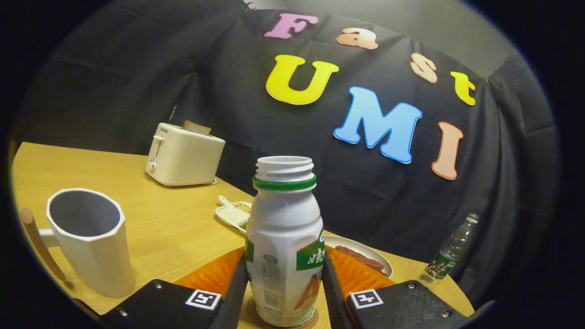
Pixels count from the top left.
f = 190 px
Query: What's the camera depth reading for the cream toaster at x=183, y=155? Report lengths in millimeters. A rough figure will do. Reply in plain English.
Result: In camera coordinates, the cream toaster at x=183, y=155 has a depth of 449 mm.
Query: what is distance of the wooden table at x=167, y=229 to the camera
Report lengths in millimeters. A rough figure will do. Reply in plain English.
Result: The camera is separated from the wooden table at x=167, y=229 by 263 mm.
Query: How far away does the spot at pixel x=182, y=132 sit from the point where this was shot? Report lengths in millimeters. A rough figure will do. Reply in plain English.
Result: The range from the camera to the spot at pixel x=182, y=132 is 426 mm.
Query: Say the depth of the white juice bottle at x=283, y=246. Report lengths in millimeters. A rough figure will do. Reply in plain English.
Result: The estimated depth of the white juice bottle at x=283, y=246 from the camera is 96 mm.
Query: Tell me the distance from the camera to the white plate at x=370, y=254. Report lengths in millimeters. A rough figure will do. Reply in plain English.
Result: From the viewpoint of this photo, the white plate at x=370, y=254 is 393 mm away.
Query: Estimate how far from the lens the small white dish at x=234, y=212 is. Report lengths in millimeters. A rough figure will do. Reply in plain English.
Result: Seen from the camera, the small white dish at x=234, y=212 lies at a depth of 413 mm.
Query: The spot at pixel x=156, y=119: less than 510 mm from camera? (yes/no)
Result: no
